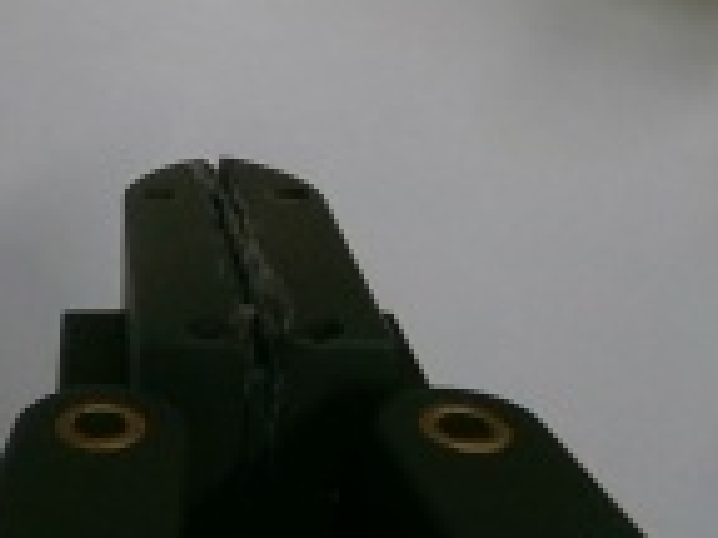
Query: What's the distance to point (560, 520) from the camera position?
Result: 69 mm
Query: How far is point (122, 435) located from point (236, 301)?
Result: 16 mm
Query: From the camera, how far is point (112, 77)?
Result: 160 mm
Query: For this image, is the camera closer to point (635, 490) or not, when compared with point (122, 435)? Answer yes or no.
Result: No
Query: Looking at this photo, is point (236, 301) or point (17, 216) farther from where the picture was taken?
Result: Point (17, 216)
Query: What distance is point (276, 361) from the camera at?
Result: 79 mm
